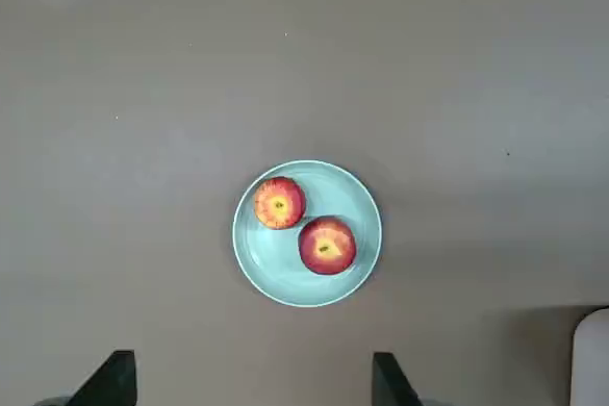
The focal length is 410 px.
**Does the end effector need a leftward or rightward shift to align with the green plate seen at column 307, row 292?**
right

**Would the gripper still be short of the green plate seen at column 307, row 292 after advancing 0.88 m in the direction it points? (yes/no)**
no

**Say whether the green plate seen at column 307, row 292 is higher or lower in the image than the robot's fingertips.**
higher

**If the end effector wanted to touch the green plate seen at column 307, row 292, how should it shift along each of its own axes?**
right by 0.043 m / down by 0.089 m / forward by 0.397 m

